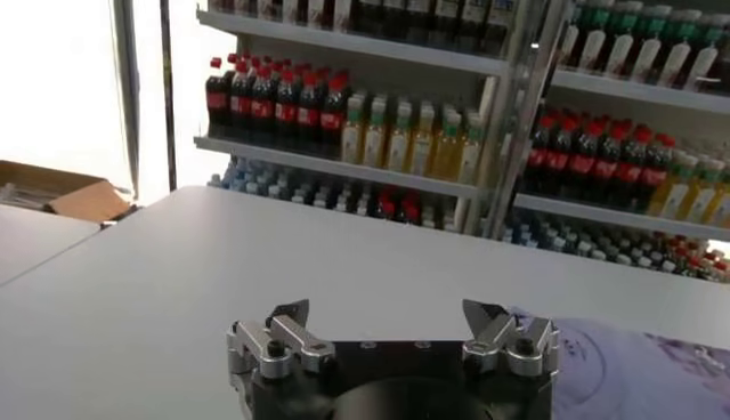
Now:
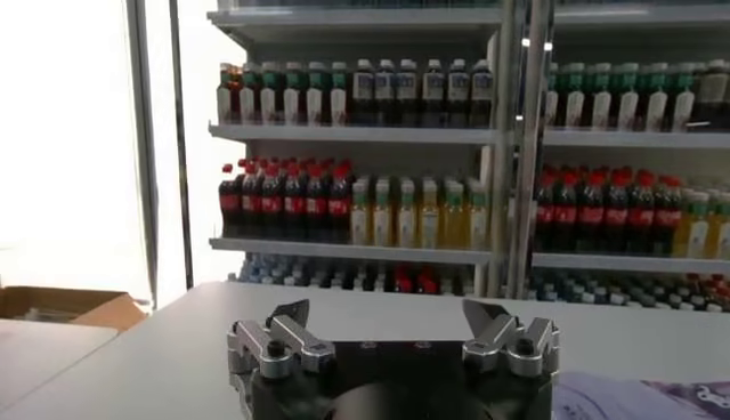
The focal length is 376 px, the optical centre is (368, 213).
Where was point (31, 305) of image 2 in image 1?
[7, 180]
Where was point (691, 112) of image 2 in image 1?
[709, 70]
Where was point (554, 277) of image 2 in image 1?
[532, 219]
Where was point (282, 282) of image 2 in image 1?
[266, 191]
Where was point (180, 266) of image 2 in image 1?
[163, 159]
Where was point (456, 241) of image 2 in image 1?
[445, 171]
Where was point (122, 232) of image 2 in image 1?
[101, 116]
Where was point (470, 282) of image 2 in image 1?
[451, 213]
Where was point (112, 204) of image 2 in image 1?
[89, 85]
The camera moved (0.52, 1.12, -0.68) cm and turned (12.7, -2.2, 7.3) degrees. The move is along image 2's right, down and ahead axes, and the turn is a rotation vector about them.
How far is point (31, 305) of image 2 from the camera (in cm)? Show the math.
Match in image 1: (7, 180)
Lens distortion: small
Without the rotation = (7, 180) rotated by (-12.7, 2.2, -7.3) degrees = (32, 308)
Parallax in y = 308 - 305 = 3 px, too small to triangulate
Depth by eye ≈ 198.3 cm
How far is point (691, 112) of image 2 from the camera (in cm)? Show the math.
Match in image 1: (709, 70)
Lens distortion: small
Without the rotation = (709, 70) rotated by (-12.7, 2.2, -7.3) degrees = (696, 115)
Parallax in x = 696 - 691 = 5 px, too small to triangulate
Depth by eye ≈ 107.1 cm
